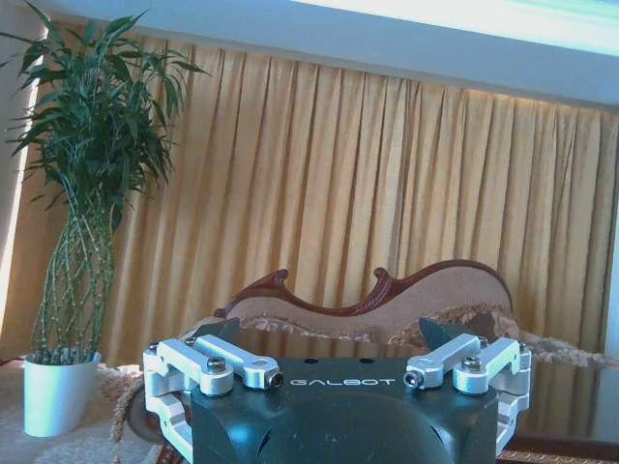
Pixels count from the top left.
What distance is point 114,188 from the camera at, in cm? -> Maybe 188.4 cm.
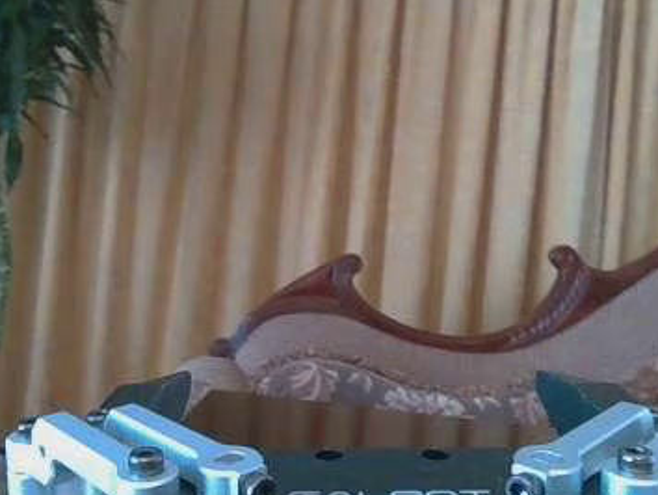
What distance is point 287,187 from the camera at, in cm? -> Maybe 244.6 cm.
